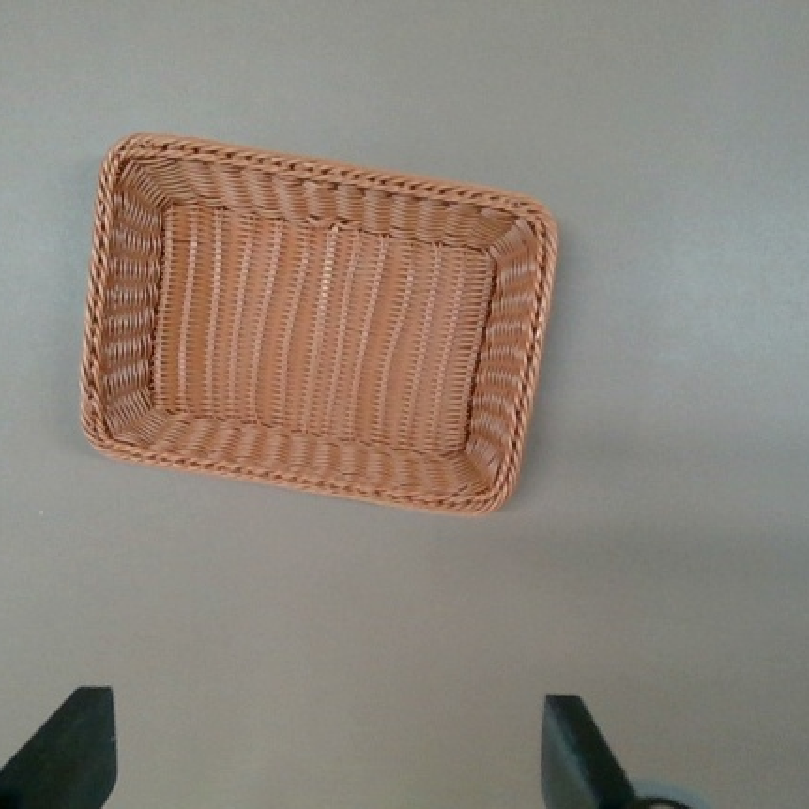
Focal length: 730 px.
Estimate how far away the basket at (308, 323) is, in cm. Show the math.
Real size ≈ 34.3 cm
Edge pixels: (89, 287), (537, 362)
Size in pixels = √((537 - 89)² + (362 - 287)²) = 454 px
Distance = focal length × real size / size in pixels = 730 × 34.3 / 454 = 55.2 cm
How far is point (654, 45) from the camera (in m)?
0.57
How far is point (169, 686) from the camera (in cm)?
66.4
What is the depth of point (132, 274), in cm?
57.5
